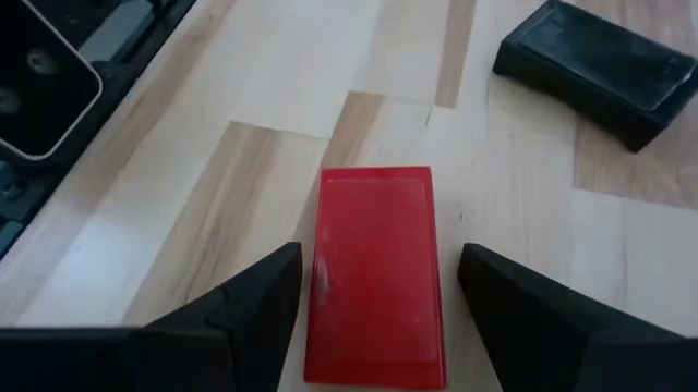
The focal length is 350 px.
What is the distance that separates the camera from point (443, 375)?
0.080 metres

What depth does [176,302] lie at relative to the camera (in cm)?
10.3

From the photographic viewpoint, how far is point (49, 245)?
11.5cm

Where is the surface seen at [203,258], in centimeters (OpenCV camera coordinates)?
(-4.5, 1.8, 10.9)

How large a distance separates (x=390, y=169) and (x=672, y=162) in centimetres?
8.9

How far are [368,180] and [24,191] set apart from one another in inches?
4.77

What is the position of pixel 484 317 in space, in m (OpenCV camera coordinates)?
(0.035, 0.030, 0.091)

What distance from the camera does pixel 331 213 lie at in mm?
99

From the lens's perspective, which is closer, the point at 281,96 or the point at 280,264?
the point at 280,264

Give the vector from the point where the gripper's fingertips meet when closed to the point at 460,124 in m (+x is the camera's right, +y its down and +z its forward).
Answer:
(0.027, -0.045, 0.013)

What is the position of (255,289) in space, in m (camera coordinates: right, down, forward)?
(-0.020, 0.019, 0.074)

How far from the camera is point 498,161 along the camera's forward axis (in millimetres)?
115

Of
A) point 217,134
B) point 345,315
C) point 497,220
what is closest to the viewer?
point 345,315

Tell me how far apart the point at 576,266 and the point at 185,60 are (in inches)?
6.35

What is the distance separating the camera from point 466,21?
0.476ft

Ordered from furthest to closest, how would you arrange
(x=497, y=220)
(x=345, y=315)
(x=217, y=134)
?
(x=217, y=134) > (x=497, y=220) > (x=345, y=315)

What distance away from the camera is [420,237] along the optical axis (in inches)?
3.64

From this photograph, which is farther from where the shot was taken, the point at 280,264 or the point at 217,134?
the point at 217,134

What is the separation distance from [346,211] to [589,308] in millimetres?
59

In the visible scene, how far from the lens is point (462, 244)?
10.4 cm

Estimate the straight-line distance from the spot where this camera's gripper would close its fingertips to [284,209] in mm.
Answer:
36

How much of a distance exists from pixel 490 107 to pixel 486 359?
83 mm

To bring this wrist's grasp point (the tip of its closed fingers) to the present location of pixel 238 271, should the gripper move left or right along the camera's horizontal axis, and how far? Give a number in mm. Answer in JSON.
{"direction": "left", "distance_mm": 44}

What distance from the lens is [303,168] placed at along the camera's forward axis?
0.120 m

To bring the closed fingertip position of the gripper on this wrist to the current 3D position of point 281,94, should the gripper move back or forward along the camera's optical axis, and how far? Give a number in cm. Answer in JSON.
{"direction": "forward", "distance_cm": 2.6}

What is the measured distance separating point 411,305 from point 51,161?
137mm
